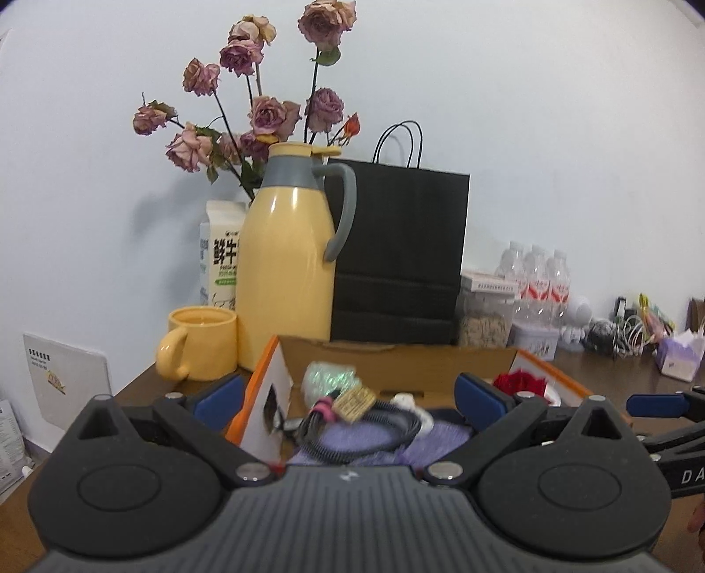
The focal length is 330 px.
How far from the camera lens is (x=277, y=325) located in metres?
0.416

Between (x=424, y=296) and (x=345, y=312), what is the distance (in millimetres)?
140

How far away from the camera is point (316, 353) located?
0.389 metres

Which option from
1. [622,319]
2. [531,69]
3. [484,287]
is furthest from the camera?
[622,319]

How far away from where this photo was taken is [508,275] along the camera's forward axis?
25.24 inches

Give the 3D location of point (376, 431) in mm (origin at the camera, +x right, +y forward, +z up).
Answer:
(20, 237, -105)

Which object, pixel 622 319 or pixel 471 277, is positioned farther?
pixel 622 319

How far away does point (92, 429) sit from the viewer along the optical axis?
6.5cm

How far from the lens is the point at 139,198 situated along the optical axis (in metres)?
0.630

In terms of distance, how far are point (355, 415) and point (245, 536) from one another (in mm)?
214

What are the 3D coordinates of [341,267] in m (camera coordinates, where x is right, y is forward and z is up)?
(-0.015, 0.564, 0.046)

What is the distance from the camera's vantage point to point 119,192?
0.624 metres

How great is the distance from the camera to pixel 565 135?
0.622 m

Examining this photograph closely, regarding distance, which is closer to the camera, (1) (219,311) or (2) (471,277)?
(1) (219,311)

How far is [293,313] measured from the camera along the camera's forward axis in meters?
0.419

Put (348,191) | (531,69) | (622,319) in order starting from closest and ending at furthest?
1. (348,191)
2. (531,69)
3. (622,319)

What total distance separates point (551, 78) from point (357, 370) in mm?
845

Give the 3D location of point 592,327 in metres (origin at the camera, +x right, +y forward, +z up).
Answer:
(0.610, 0.661, -0.084)

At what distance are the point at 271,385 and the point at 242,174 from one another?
14.83 inches

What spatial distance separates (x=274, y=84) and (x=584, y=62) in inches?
33.57

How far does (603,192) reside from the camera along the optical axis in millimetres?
650

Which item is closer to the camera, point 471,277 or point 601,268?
point 471,277

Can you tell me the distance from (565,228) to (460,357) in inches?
20.64
